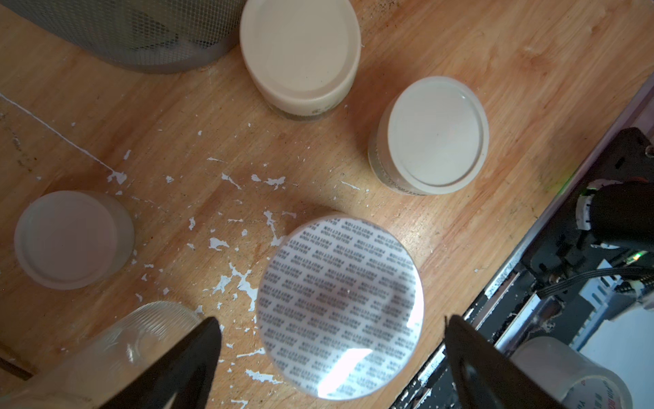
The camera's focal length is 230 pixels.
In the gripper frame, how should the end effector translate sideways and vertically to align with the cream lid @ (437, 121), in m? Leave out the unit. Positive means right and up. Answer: (+0.075, +0.060)
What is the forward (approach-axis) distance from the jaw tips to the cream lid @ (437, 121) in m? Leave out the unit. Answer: 0.106
